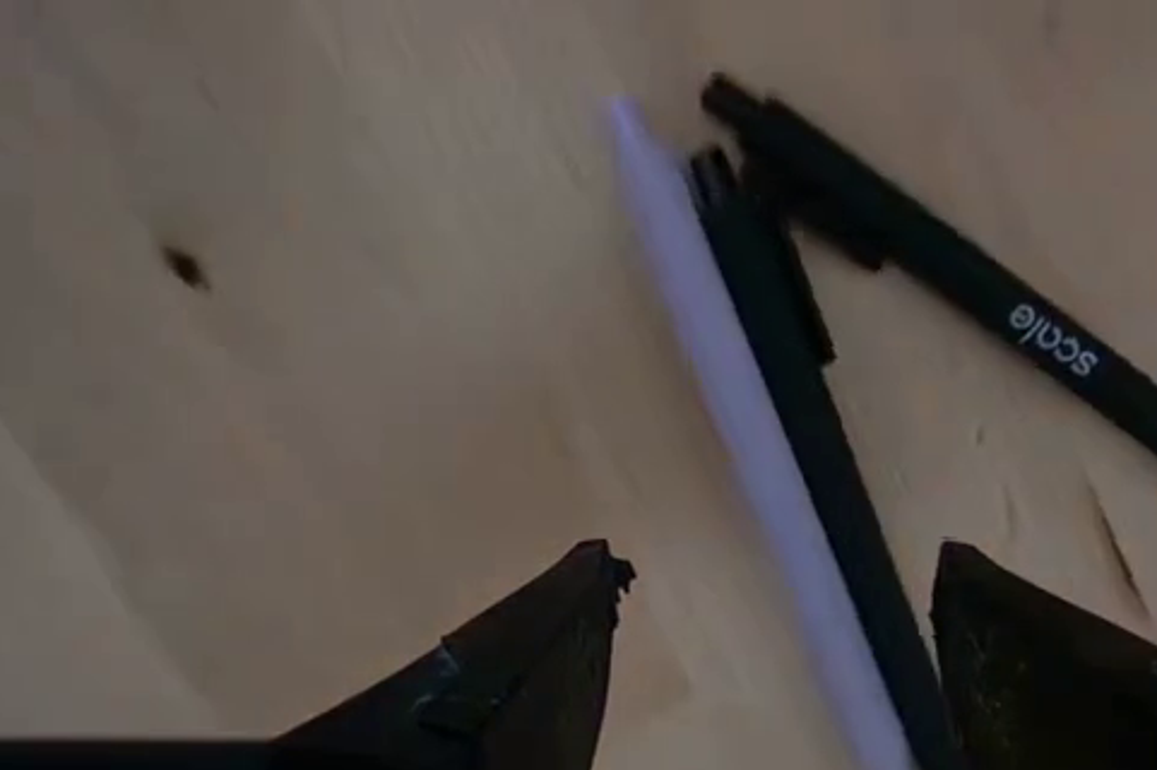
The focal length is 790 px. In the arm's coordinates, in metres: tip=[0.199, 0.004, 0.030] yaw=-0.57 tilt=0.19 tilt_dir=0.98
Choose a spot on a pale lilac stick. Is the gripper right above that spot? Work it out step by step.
Pale lilac stick: at (746, 434)
Going straight down, the gripper lands at: (746, 490)
Error right in the image: about 0.000 m
Error up in the image: about 0.012 m
Image right, in the arm's axes = (cos(yaw), sin(yaw)) = (cos(-0.57), sin(-0.57)) = (0.842, -0.540)
Image up, in the arm's axes = (-sin(yaw), cos(yaw)) = (0.540, 0.842)
Move = error right * image right + error up * image up = 0.000 * (0.842, -0.540) + 0.012 * (0.540, 0.842) = (0.006, 0.010) m
Goal = tip + move = (0.199, 0.004) + (0.006, 0.010) = (0.205, 0.014) m
Length of the move = sqrt(0.006^2 + 0.010^2) = 0.012 m
Lined up (within 0.02 m)? 0.012 < 0.02, so yes
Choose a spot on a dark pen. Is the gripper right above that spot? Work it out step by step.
Dark pen: at (821, 470)
Going straight down, the gripper lands at: (746, 490)
Error right in the image: about 0.014 m
Error up in the image: about 0.004 m
Image right, in the arm's axes = (cos(yaw), sin(yaw)) = (cos(-0.57), sin(-0.57)) = (0.842, -0.540)
Image up, in the arm's axes = (-sin(yaw), cos(yaw)) = (0.540, 0.842)
Move = error right * image right + error up * image up = 0.014 * (0.842, -0.540) + 0.004 * (0.540, 0.842) = (0.014, -0.004) m
Goal = tip + move = (0.199, 0.004) + (0.014, -0.004) = (0.213, 0.000) m
Length of the move = sqrt(0.014^2 + (-0.004)^2) = 0.015 m
Lined up (within 0.02 m)? 0.015 < 0.02, so yes
